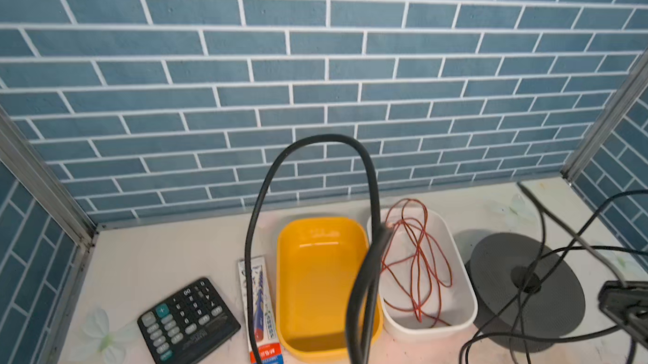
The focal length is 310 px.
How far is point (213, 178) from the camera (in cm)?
65.3
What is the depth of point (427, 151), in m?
0.739
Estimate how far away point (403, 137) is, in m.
0.691
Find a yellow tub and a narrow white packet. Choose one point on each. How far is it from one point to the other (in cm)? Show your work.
Yellow tub: pixel (315, 281), depth ≈ 59.3 cm
Narrow white packet: pixel (263, 302), depth ≈ 54.6 cm
Offset across the image ≈ 8.7 cm
Depth offset = 59.3 − 54.6 = 4.7 cm
Total distance = √(offset across the image² + depth offset²) = √(8.7² + 4.7²) = 9.9 cm
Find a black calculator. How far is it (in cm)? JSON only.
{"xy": [188, 329], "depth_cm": 49.8}
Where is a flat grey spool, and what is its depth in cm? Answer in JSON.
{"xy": [496, 262], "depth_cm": 58.2}
